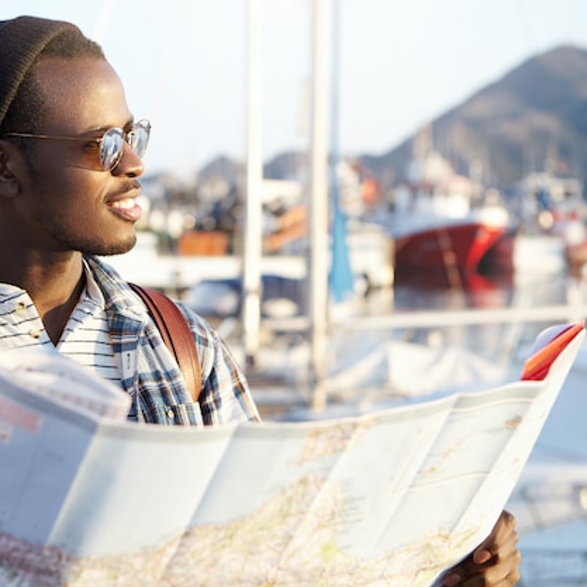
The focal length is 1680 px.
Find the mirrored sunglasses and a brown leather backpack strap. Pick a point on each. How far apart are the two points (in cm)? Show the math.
Mirrored sunglasses: at (107, 142), depth ≈ 217.0 cm
Brown leather backpack strap: at (175, 335), depth ≈ 226.7 cm
Offset in the image plane ≈ 26.5 cm
Depth offset = 226.7 − 217.0 = 9.7 cm
Distance = √(offset in the image plane² + depth offset²) = √(26.5² + 9.7²) = 28.2 cm
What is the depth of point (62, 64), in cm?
215.8
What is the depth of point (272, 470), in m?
1.833
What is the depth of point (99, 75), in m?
2.181
